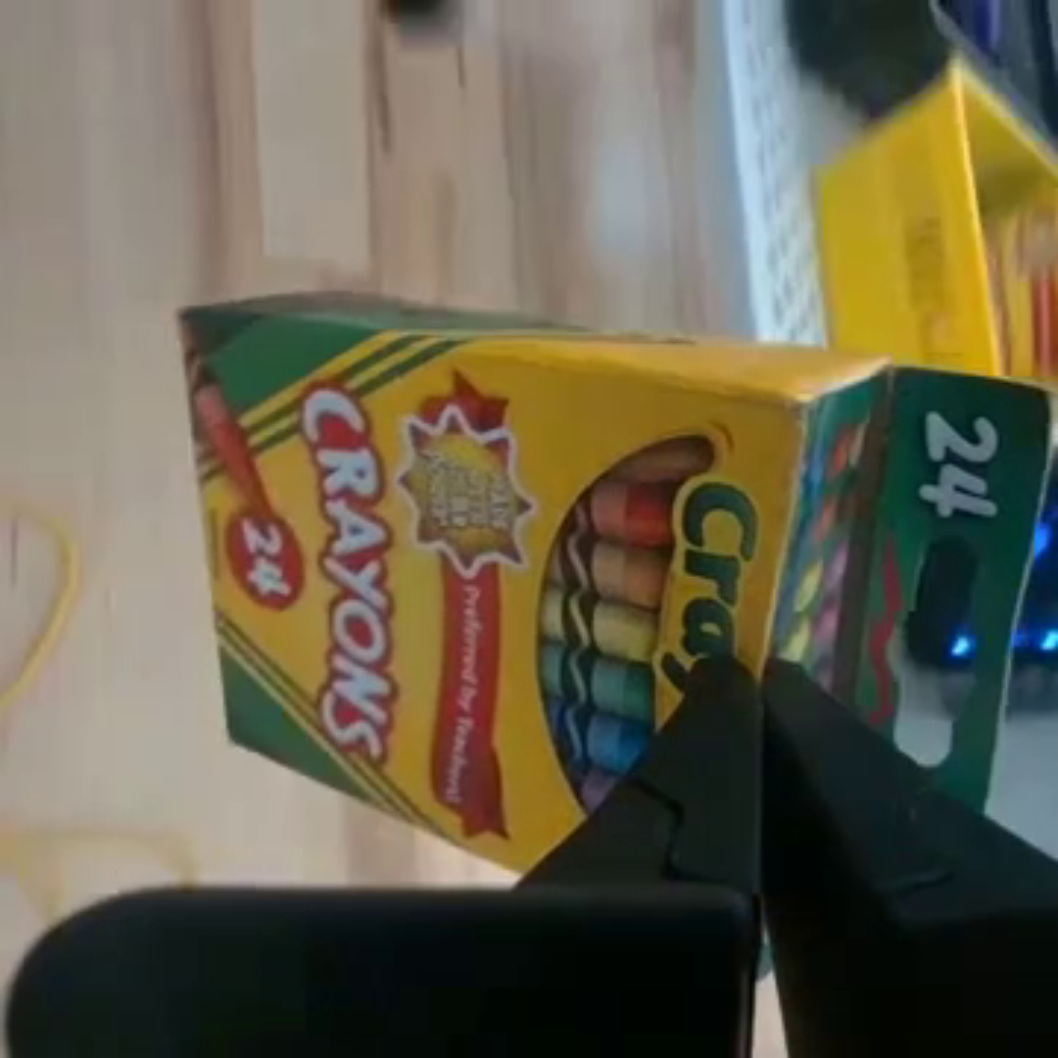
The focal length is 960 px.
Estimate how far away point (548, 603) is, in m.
0.12
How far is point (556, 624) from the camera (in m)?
0.12
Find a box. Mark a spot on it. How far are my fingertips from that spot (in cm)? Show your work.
Where the fingertips would meet: at (766, 698), depth: about 10.9 cm
Box: at (536, 509), depth: about 11.4 cm
Forward = object depth - fingertip depth = 11.4 - 10.9 = 0.5 cm
Right of the fingertips: about -2.7 cm
Down from the fingertips: about -2.2 cm
Distance = sqrt(forward^2 + right^2 + down^2) = sqrt(0.5^2 + (-2.7)^2 + (-2.2)^2) = 3.5 cm
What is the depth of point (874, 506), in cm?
13.8
